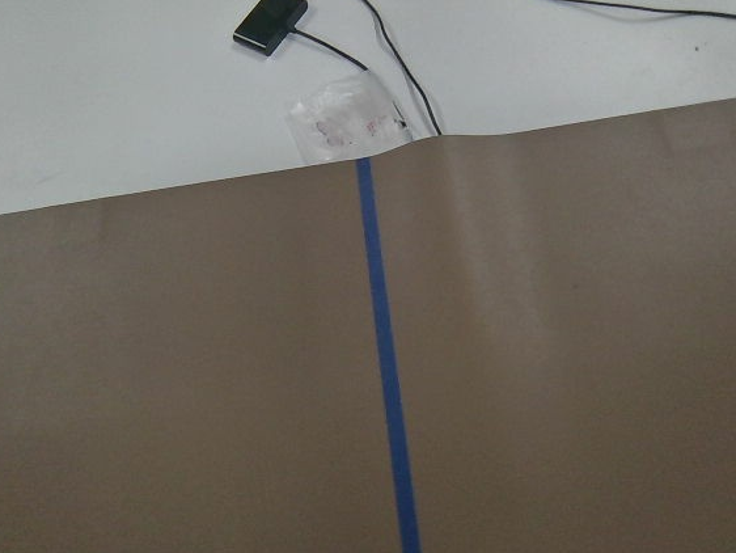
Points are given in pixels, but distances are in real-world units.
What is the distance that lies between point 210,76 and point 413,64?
0.201 metres

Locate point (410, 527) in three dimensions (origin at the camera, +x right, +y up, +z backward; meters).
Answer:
(0.023, -0.137, -0.333)

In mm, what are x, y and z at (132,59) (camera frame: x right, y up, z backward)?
(-242, 223, -626)

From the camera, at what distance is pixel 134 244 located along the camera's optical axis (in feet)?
1.398

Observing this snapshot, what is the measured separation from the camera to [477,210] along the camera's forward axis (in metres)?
0.393

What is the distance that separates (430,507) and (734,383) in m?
0.181

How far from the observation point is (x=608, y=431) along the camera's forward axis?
334 millimetres

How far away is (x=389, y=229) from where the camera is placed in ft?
1.308

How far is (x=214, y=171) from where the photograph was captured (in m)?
0.557

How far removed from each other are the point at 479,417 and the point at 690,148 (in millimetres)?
220

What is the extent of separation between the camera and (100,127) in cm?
59.9

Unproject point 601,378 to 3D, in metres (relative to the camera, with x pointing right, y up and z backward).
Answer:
(0.133, -0.058, -0.345)

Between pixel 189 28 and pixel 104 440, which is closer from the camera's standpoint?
pixel 104 440

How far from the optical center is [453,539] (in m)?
0.328

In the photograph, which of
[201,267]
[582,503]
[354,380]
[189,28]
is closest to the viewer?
[582,503]

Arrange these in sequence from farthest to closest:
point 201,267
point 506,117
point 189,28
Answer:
1. point 189,28
2. point 506,117
3. point 201,267

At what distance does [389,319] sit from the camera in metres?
0.377

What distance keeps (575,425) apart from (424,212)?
0.159m

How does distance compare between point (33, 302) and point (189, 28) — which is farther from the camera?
point (189, 28)

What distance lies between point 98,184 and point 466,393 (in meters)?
0.409

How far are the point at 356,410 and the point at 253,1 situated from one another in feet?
1.539

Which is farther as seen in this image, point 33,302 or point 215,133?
point 215,133

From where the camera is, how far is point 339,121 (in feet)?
1.798
